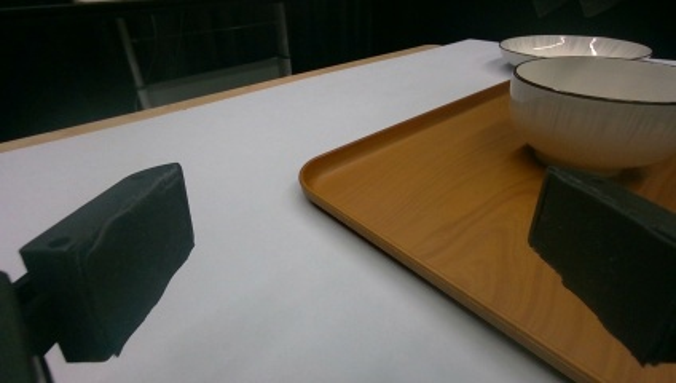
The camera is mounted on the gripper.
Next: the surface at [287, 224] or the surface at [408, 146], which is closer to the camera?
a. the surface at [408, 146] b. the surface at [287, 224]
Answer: b.
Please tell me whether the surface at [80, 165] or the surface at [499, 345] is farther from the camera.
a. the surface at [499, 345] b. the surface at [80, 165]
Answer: b.
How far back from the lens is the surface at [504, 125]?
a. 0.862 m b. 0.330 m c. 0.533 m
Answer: b.
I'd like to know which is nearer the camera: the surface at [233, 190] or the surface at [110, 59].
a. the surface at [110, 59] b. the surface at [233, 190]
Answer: b.
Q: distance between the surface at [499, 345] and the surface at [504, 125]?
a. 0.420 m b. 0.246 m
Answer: b.
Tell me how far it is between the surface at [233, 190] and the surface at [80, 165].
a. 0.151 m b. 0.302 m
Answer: a.
